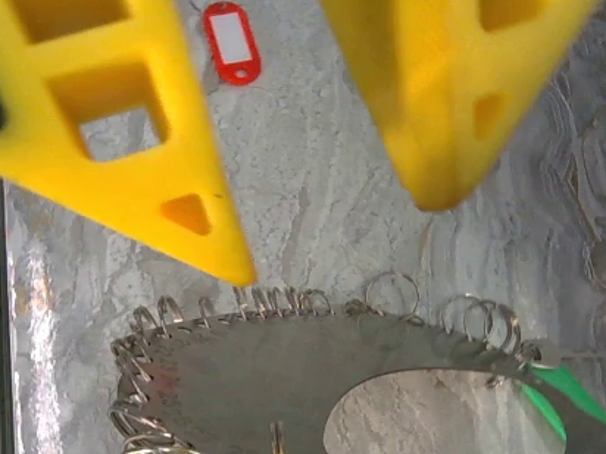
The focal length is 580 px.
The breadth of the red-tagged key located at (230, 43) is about 2 cm.
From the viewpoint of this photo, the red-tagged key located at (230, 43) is 28 cm away.
